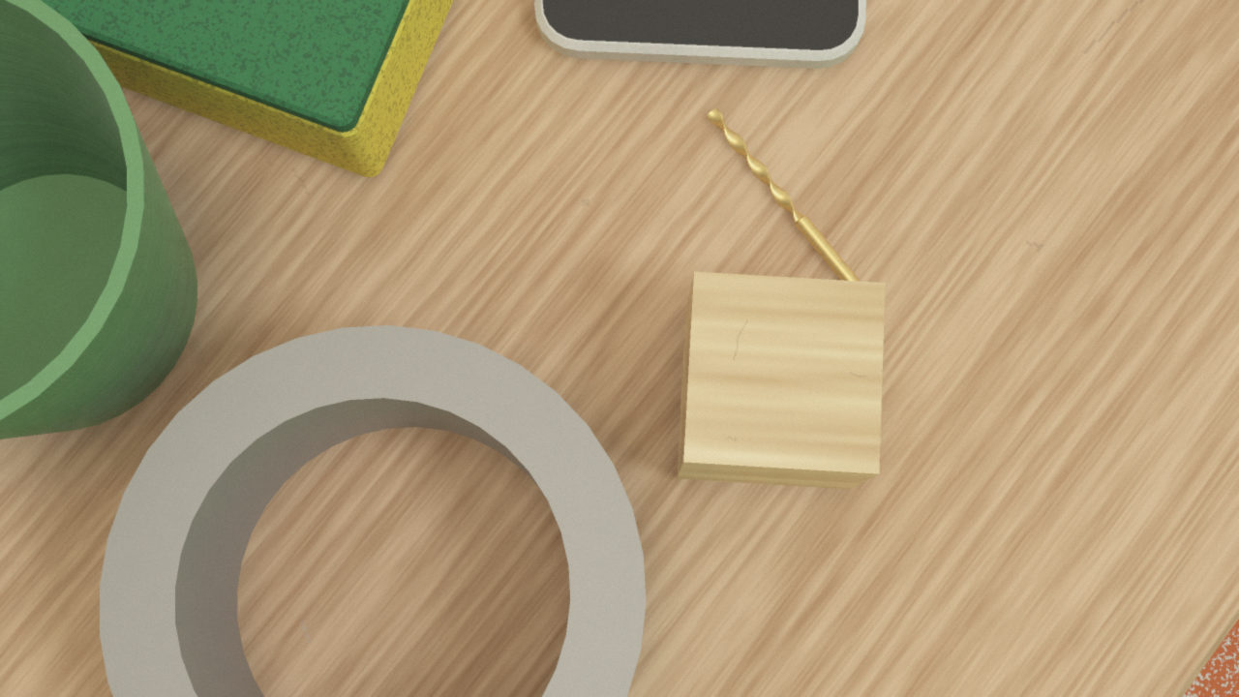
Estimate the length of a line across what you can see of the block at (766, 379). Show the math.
Actual span ≈ 4.0 cm
Opposite edges: (683, 375), (881, 386)
Span in pixels = √((881 − 683)² + (386 − 375)²) = 198 px
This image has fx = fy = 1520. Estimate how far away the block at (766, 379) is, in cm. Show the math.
Distance = focal length × actual span / span in pixels = 1520 × 4.0 / 198 = 30.7 cm
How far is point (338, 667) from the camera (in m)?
0.336
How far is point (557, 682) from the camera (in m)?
0.288
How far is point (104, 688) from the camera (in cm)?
33.5
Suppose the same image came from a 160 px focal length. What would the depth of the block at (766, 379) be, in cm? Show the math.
Distance = focal length × actual span / span in pixels = 160 × 4.0 / 198 = 3.2 cm
